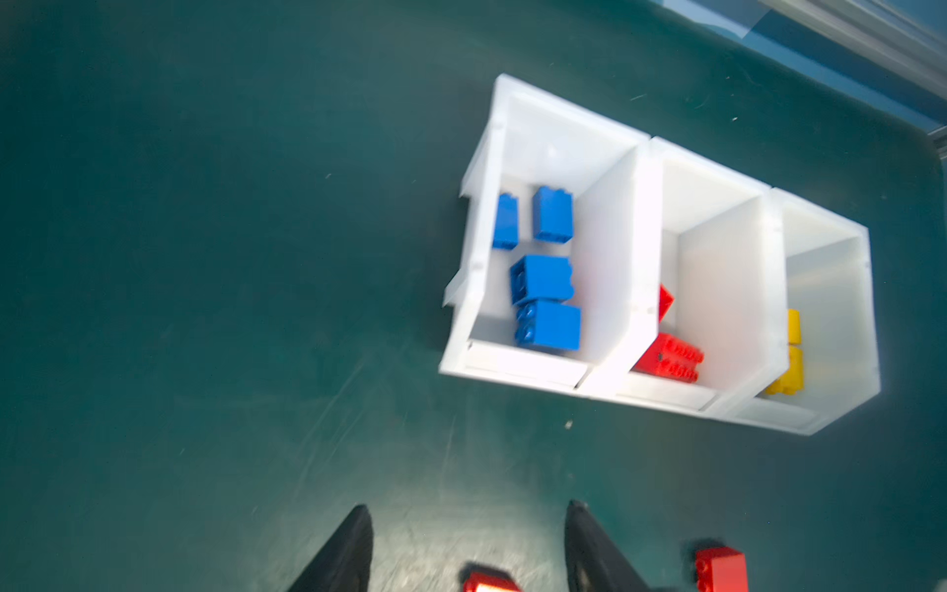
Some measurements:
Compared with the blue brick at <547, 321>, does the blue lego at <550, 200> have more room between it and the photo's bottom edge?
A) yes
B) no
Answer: A
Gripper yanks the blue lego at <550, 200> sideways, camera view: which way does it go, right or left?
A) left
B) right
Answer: A
